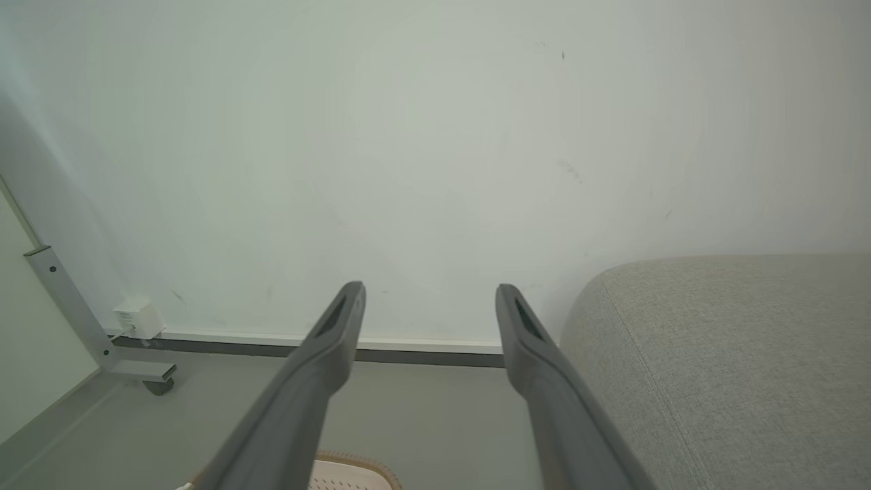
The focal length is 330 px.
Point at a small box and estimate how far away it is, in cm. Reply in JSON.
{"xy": [137, 315], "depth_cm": 80.8}
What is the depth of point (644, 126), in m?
0.476
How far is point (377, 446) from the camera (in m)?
0.607
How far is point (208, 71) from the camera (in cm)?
53.9
